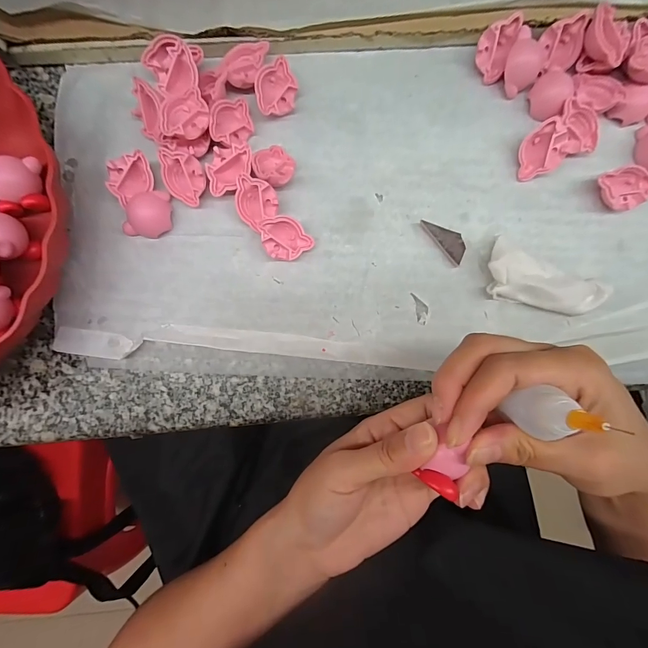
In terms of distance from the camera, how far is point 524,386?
148 mm

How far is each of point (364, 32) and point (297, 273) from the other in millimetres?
166

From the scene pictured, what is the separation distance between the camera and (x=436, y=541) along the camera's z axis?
0.668 feet

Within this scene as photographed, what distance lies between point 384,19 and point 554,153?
0.144 m

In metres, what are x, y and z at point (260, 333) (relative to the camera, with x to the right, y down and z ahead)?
(-0.043, 0.007, 0.235)

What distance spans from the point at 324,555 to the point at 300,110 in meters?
0.282

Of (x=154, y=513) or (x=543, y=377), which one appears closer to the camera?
(x=543, y=377)

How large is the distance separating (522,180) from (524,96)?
0.060 metres

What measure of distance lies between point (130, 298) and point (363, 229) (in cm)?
16.8

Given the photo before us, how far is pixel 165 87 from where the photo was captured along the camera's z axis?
22.7cm

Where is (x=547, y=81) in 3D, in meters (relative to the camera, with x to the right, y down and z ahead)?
(0.152, -0.165, 0.242)

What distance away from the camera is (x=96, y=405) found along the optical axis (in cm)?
23.5

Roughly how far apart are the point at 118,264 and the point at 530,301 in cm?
28.2

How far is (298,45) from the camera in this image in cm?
24.1

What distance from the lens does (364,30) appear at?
236 mm

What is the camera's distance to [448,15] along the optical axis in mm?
233

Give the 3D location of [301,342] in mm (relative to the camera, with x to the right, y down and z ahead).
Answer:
(-15, 13, 237)

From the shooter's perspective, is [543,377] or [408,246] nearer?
[543,377]

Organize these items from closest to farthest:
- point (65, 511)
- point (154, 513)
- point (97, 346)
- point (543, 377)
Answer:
point (543, 377), point (97, 346), point (154, 513), point (65, 511)

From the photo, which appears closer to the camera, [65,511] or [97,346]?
[97,346]

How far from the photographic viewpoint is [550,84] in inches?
9.48

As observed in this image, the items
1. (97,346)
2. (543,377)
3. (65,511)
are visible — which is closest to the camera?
(543,377)

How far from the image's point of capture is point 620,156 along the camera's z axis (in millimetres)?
254
